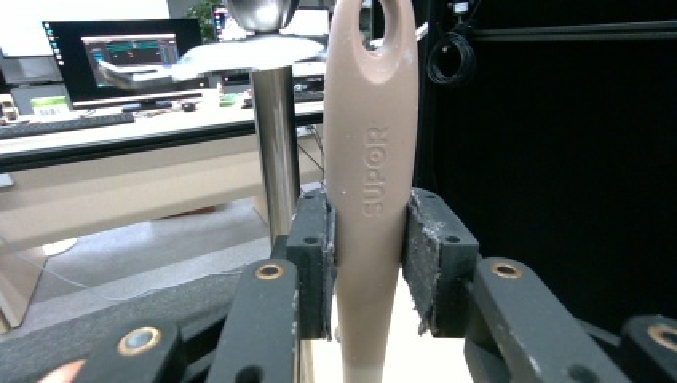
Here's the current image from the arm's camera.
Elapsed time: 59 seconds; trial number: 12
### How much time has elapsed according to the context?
59 seconds

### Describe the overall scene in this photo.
A dark gripper holds a beige handle upright in the foreground, with a shiny metal pole just behind it. In the background on the left is an office desk with monitors and keyboards, while the right side is mostly black.

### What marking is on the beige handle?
The word SUPOR is marked on it in raised letters.

### What's the distance from my viewpoint to the surface at (340, 149)? No need to be exact.
0.1 meters from the camera.

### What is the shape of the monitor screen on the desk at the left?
Rectangular

